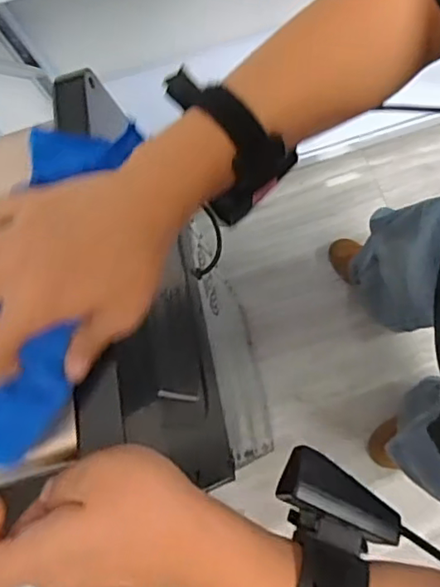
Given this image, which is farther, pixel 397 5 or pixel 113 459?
pixel 113 459

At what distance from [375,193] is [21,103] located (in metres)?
0.93

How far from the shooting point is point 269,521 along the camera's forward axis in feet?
4.09

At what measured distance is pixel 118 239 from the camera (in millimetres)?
316

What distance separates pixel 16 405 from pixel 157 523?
101 millimetres

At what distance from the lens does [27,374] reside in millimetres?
347

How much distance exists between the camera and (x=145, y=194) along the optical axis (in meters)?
0.31

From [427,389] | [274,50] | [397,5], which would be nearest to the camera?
[397,5]

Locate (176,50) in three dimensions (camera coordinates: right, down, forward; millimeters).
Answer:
(-126, -666, 1392)

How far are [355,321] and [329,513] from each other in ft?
3.39

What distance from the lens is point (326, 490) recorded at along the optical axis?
13.97 inches

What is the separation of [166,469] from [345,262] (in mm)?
1052

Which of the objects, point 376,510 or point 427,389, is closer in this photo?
point 376,510

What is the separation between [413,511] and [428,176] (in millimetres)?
757

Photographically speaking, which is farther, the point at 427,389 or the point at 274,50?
the point at 427,389

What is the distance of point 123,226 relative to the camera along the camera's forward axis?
0.32 metres

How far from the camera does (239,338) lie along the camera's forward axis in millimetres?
1363

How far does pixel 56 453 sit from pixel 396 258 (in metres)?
0.68

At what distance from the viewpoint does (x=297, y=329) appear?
1.36 m

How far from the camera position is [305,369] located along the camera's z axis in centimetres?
134.5

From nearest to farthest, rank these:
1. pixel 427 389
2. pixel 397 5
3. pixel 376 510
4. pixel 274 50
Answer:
pixel 397 5 → pixel 274 50 → pixel 376 510 → pixel 427 389

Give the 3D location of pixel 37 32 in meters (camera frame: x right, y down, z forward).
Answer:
(-0.434, -0.613, 1.207)

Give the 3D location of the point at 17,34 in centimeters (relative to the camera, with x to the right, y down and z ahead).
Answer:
(-47.1, -59.9, 119.1)
